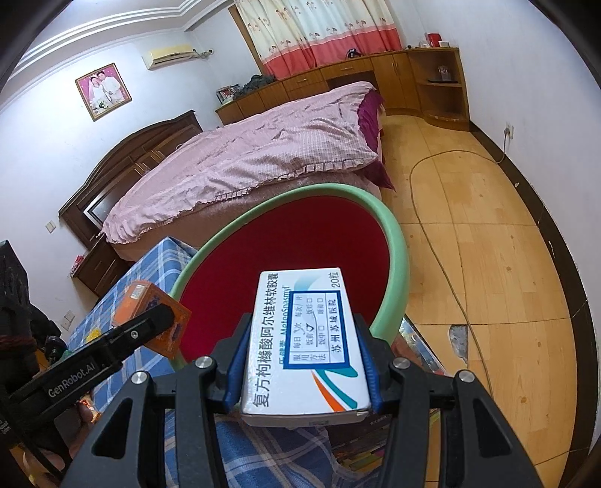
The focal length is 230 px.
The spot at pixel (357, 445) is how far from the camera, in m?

about 0.261 m

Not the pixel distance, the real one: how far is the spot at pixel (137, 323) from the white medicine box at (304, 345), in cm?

about 11.2 cm

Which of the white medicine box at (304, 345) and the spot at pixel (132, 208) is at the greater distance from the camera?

the spot at pixel (132, 208)

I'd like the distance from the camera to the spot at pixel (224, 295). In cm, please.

about 29.5 cm

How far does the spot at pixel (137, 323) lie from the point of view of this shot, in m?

about 0.119 m

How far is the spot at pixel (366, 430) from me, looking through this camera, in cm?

about 27.3 cm

